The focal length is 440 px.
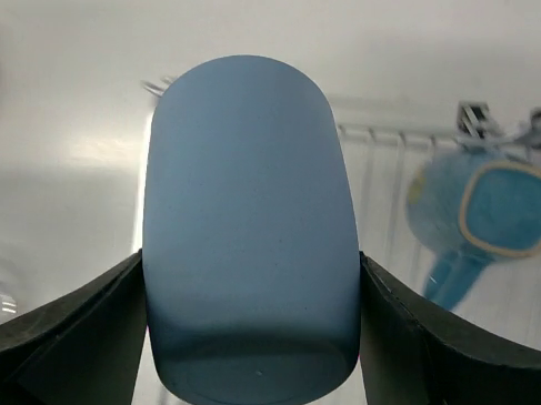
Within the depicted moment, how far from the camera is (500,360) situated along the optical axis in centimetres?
6.4

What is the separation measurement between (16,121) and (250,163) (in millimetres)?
400

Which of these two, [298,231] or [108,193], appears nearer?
[298,231]

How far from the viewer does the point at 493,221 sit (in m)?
0.237

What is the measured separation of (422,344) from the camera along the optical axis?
3.06 inches

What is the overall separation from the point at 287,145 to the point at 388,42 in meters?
0.303

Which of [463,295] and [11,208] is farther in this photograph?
[11,208]

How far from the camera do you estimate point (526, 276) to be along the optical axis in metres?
0.375

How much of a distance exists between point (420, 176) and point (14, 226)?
385 mm

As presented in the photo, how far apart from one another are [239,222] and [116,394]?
2.09 inches

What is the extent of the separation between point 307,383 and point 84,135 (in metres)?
0.371

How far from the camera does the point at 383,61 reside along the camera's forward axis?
1.279 ft

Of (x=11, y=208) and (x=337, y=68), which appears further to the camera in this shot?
(x=11, y=208)

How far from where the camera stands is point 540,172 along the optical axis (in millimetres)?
233

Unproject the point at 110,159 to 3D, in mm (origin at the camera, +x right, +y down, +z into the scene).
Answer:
(-154, -42, 420)

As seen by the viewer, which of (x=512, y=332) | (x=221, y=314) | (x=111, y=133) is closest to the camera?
(x=221, y=314)

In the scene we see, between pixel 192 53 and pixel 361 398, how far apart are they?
1.165 ft

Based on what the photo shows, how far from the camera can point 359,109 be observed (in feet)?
1.289

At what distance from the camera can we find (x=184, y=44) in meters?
0.410

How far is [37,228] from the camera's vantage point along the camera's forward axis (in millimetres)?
430

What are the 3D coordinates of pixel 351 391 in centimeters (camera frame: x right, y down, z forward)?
(7.4, 17.3, 39.5)

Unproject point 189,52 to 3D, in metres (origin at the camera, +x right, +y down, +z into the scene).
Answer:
(-0.076, -0.140, 0.410)

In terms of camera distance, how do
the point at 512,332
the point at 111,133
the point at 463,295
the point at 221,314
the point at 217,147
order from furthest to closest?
the point at 111,133, the point at 512,332, the point at 463,295, the point at 217,147, the point at 221,314
